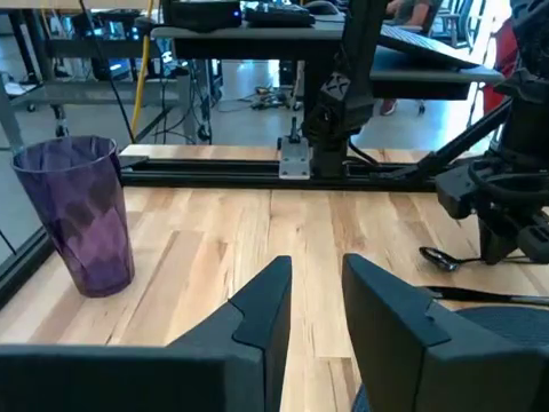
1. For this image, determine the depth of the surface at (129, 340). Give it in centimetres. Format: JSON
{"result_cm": 35.9}
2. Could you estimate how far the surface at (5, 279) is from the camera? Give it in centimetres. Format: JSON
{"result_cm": 40.8}
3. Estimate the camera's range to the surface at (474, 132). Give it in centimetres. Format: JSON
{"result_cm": 56.2}
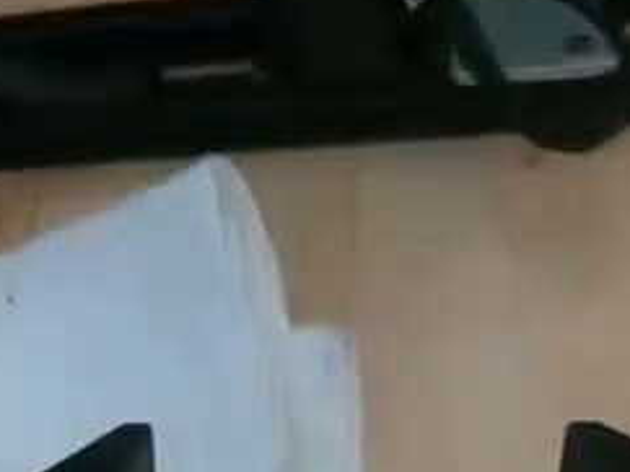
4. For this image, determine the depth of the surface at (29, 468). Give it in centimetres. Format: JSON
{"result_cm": 21.4}
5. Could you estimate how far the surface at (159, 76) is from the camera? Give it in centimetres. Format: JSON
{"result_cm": 31.3}
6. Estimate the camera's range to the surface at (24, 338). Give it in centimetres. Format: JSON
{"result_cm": 24.4}
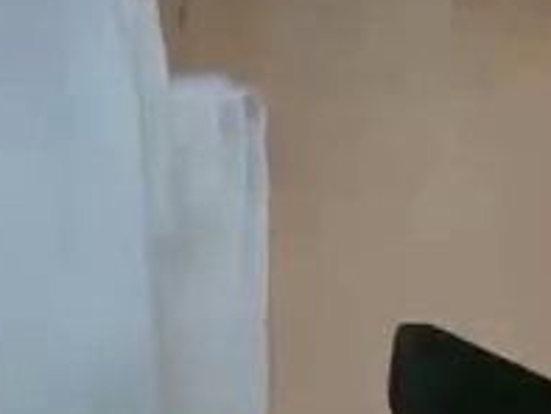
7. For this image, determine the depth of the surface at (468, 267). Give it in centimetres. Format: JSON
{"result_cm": 16.1}
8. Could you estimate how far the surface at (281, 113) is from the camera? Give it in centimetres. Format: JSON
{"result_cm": 18.3}
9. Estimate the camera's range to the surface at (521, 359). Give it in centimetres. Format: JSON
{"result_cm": 15.0}
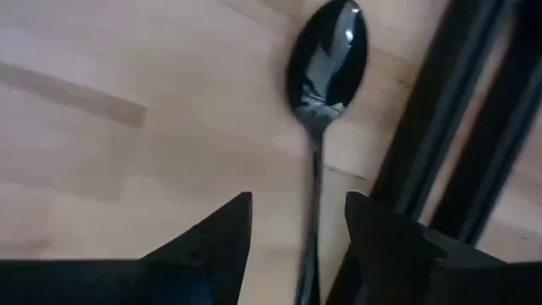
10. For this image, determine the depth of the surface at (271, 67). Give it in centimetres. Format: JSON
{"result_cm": 12.5}
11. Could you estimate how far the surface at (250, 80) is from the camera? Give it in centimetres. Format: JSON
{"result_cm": 12.3}
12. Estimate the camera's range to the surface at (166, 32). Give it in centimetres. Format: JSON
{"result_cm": 10.9}
